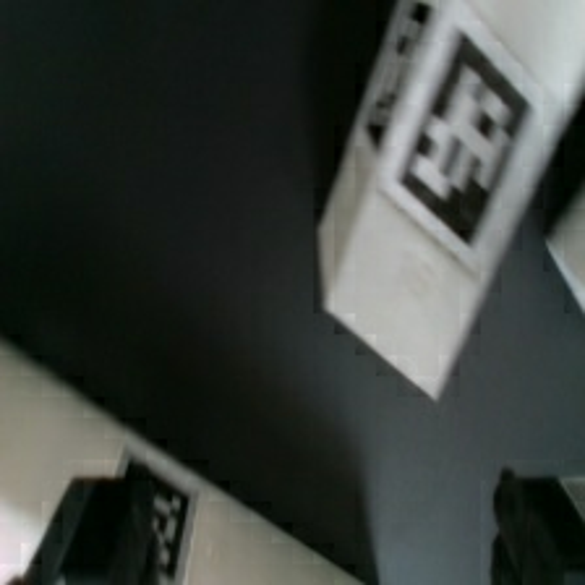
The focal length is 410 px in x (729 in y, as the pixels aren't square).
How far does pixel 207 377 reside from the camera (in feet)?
0.43

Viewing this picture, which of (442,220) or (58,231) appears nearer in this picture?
(442,220)

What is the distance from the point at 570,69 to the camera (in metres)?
0.09

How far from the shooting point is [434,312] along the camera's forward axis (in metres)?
0.10

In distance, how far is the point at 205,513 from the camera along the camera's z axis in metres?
0.13

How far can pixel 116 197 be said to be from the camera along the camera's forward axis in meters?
0.12

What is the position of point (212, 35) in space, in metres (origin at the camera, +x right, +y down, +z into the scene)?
(-0.022, -0.038, 0.109)

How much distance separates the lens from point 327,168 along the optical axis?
4.62 inches

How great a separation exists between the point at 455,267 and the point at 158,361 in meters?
0.09

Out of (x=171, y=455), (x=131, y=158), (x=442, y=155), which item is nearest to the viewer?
(x=442, y=155)

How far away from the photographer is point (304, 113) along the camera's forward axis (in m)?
0.11

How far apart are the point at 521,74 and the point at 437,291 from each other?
0.103 ft

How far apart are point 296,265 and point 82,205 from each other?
0.06 m

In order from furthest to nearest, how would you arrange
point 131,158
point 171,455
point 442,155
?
point 171,455, point 131,158, point 442,155

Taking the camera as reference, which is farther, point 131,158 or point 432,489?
point 432,489

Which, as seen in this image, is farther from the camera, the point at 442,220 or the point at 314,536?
the point at 314,536

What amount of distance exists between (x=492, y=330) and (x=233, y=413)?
0.273ft

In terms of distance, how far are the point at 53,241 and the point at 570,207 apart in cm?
15.0

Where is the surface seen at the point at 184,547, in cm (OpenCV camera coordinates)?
(-3.3, 4.3, 12.3)

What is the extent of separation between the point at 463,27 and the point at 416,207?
23mm

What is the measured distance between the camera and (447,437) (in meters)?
0.14

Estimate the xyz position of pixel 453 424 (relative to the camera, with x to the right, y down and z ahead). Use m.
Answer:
(0.052, 0.025, 0.137)

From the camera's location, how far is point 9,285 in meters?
0.12
